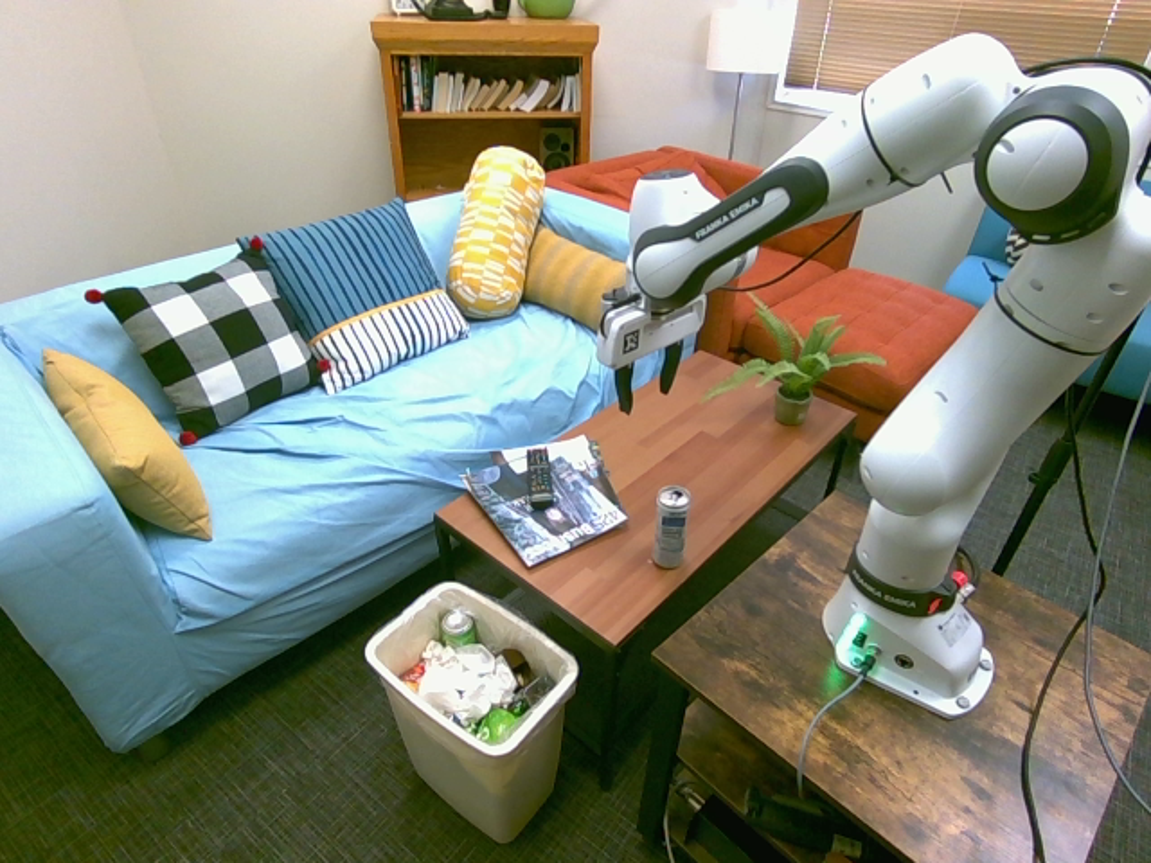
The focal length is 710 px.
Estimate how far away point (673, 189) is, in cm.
89.3
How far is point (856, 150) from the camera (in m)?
0.687
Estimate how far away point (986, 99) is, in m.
0.615
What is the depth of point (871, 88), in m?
0.682
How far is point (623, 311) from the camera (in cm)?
98.0
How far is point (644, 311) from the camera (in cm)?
99.1
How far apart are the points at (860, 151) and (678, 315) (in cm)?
39.7
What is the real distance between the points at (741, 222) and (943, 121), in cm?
20.1
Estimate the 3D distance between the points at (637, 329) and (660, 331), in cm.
5.0
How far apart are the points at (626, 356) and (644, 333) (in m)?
0.043
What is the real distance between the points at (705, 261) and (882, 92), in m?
0.230
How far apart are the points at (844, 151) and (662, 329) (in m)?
0.388
